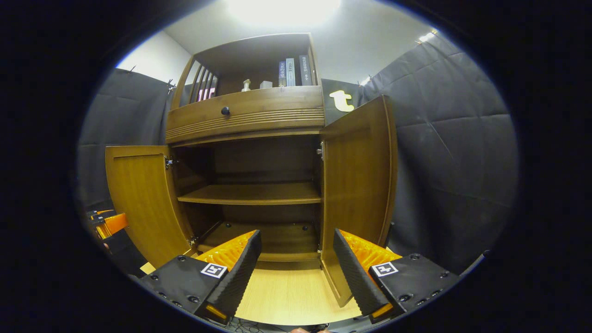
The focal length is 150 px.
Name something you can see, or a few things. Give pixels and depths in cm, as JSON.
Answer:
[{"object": "brown wooden shoe cabinet", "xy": [249, 115], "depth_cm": 38.6}]

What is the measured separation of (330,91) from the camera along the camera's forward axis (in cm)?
125.5

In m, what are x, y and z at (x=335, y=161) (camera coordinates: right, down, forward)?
(0.083, -0.022, 0.309)

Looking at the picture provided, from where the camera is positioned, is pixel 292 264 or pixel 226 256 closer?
pixel 226 256

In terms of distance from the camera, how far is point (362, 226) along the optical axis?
0.601 ft

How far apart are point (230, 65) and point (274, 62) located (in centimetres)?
28.1

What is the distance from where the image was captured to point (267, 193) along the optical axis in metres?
0.515

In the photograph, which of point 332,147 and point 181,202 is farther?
point 181,202

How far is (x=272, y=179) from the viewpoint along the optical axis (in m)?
0.750

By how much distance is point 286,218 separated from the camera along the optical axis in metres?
0.802

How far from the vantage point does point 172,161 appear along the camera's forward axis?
40.0cm

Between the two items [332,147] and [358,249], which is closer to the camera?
[358,249]

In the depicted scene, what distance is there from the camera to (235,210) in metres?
0.786

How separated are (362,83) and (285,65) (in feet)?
3.714

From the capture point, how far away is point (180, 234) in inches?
15.60

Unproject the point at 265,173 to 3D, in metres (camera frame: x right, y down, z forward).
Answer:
(-0.160, 0.021, 0.746)

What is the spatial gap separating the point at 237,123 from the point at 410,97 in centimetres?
104.4

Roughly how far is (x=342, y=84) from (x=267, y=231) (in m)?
1.618
